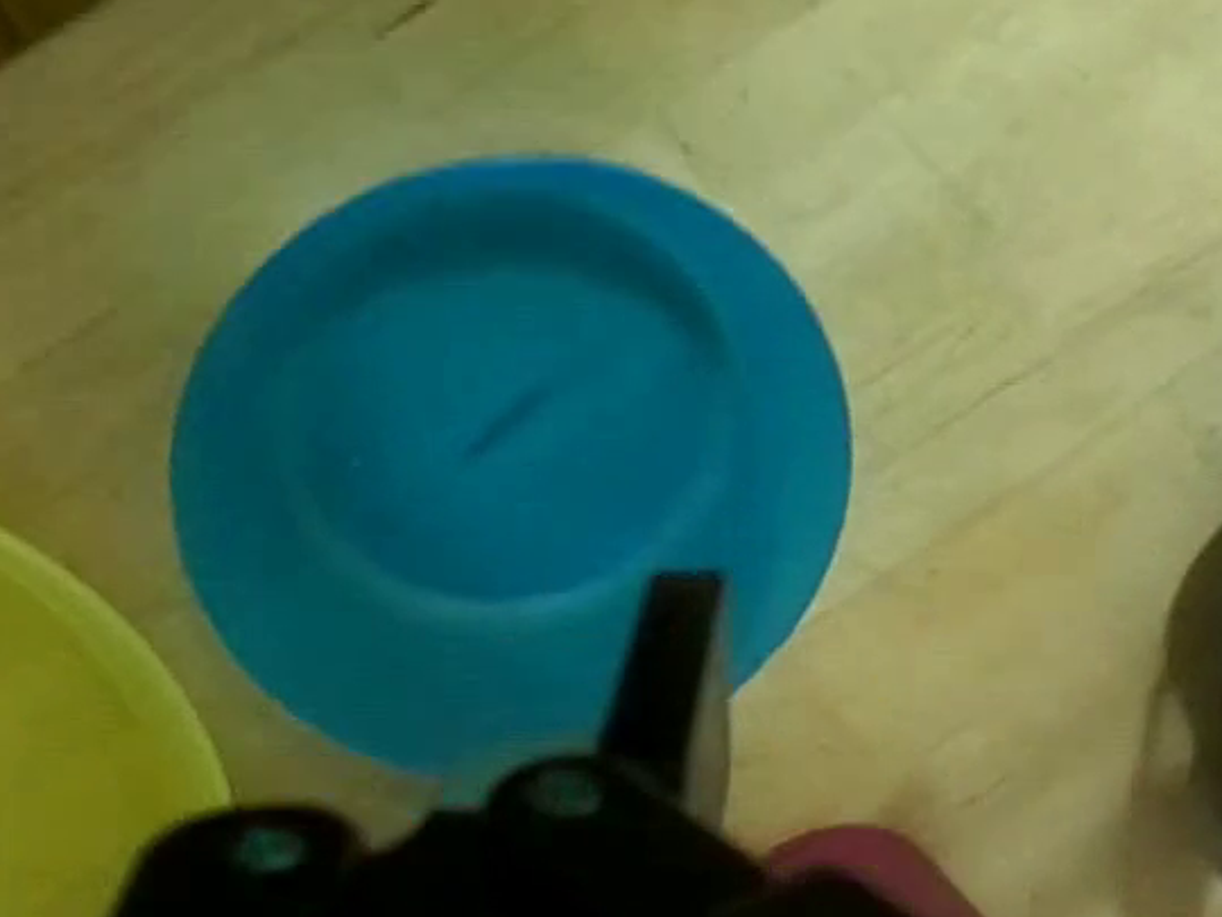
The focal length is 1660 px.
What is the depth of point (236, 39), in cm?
29.2
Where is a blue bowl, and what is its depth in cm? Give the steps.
Location: (514, 417)
Edge pixels: (195, 590), (817, 323)
Apparent span = sqrt((817 - 195)^2 + (590 - 323)^2) = 677 px
Real span: about 12.9 cm
Depth = focal length * real span / apparent span = 1660 * 12.9 / 677 = 31.6 cm
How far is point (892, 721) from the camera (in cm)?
39.4
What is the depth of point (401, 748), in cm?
32.0
